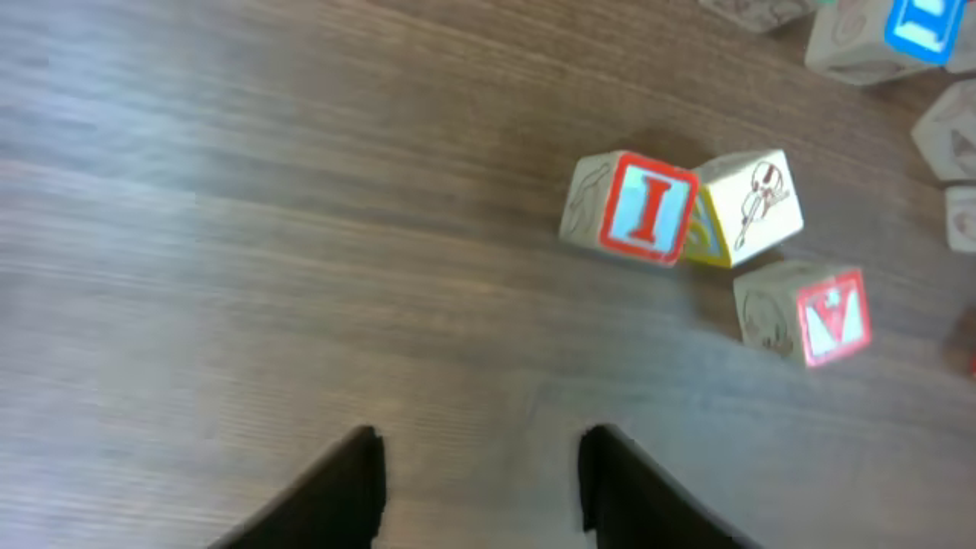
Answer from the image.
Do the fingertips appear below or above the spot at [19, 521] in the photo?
above
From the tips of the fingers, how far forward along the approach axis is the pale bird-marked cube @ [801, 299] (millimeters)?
80 mm
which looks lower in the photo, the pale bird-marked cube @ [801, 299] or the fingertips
the fingertips
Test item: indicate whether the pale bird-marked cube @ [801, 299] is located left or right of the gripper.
right
